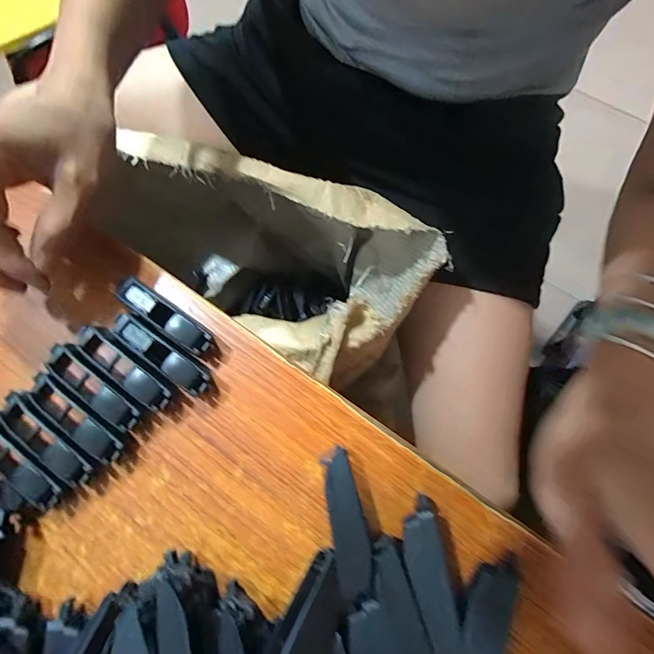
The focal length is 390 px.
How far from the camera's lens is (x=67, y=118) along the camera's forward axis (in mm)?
204

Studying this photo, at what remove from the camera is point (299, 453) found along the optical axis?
0.707 ft

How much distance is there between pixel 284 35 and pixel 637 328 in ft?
1.260

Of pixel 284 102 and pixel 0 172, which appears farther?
pixel 284 102

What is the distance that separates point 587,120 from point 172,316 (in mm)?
507

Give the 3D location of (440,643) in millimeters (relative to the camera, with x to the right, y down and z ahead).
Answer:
(51, 144, 177)

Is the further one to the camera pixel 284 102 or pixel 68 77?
pixel 284 102

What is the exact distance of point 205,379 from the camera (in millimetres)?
217

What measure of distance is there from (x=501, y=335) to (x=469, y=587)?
20.9 centimetres

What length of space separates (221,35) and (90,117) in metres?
0.278

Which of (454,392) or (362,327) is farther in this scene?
(454,392)

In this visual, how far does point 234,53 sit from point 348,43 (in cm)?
18.2

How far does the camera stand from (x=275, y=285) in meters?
0.566

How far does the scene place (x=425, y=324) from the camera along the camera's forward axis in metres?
0.365

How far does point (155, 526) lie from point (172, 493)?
0.019 meters

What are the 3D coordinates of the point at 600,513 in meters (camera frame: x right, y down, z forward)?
(0.100, 0.068, 0.142)

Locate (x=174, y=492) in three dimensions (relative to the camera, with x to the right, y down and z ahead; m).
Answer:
(-0.084, 0.091, 0.215)

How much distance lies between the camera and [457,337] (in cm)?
34.6

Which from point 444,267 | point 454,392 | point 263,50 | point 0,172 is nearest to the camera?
point 0,172

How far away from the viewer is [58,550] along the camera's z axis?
21.1 centimetres

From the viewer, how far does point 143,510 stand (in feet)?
0.702

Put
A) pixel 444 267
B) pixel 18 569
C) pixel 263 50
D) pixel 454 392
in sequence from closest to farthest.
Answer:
pixel 18 569 → pixel 444 267 → pixel 454 392 → pixel 263 50

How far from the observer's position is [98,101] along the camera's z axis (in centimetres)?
22.2
